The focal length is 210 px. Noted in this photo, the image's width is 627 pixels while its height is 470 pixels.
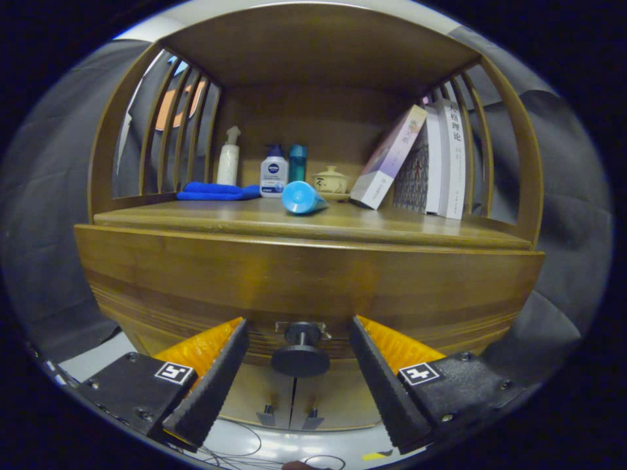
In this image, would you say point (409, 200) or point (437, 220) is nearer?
point (437, 220)

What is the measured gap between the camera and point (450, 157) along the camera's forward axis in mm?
279

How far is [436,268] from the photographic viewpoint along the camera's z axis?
5.00 inches

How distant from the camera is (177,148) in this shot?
0.30 metres

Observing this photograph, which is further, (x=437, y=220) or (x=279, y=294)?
(x=437, y=220)

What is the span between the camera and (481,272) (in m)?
0.13

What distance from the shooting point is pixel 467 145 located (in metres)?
0.26

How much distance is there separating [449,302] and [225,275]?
171mm

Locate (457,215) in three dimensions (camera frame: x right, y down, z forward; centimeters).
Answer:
(25.1, -3.9, 30.1)

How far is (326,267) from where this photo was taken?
0.12 metres

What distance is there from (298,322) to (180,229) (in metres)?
0.11

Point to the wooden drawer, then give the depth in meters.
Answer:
[304,287], 0.128 meters

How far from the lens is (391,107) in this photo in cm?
42.1

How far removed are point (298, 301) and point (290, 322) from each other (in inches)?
0.85

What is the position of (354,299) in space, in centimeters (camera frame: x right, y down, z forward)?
(2.8, 4.9, 13.2)

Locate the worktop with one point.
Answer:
[246, 222]

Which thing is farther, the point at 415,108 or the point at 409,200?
the point at 409,200

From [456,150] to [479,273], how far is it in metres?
0.28

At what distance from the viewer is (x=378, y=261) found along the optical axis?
4.91 inches

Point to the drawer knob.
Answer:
[300, 355]

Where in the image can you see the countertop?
(298, 222)
